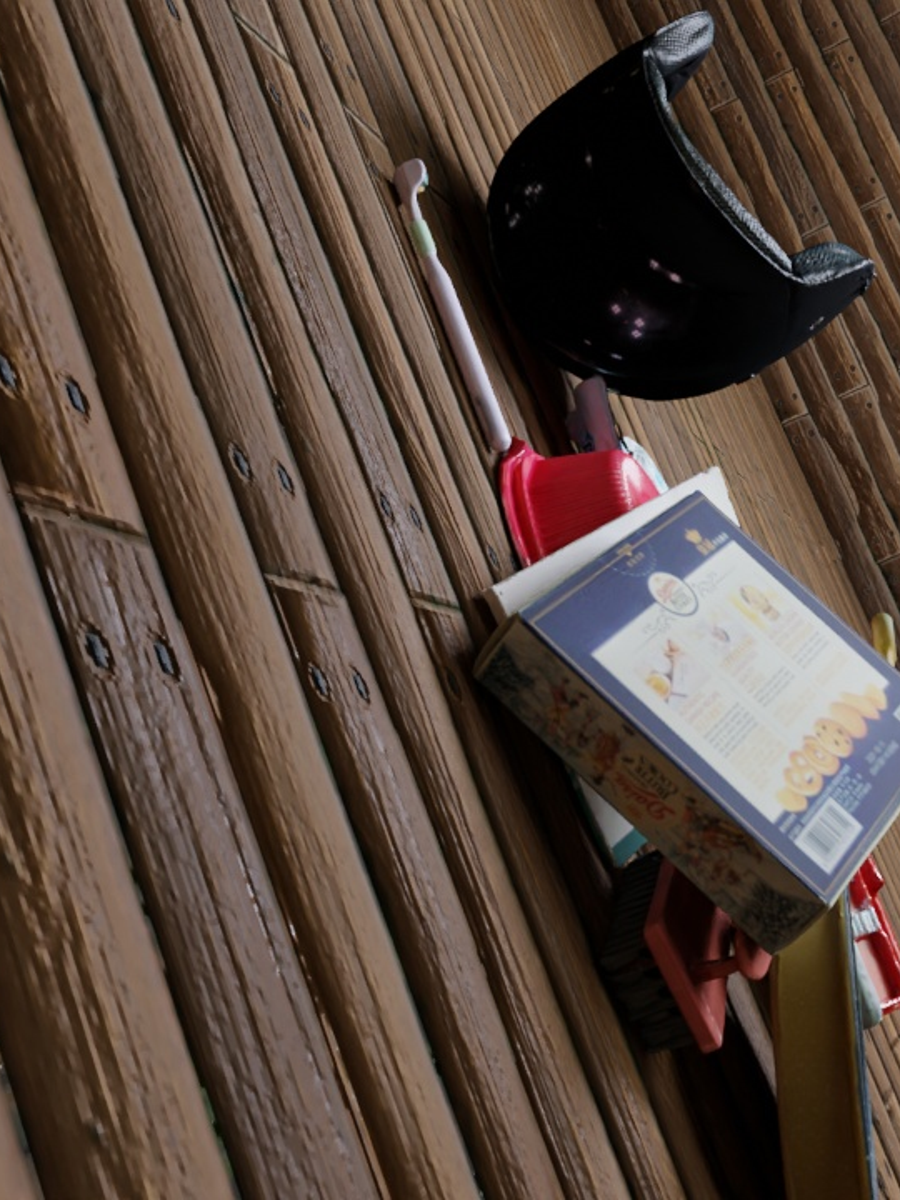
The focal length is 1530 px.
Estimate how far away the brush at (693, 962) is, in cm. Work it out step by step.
Edges: (640, 852), (714, 1052)
Real size parallel to the image plane ≈ 10.0 cm
Size in the image = √((714 - 640)² + (1052 - 852)²) = 213 px
Depth = focal length · real size / size in the image = 1530 · 10.0 / 213 = 71.8 cm
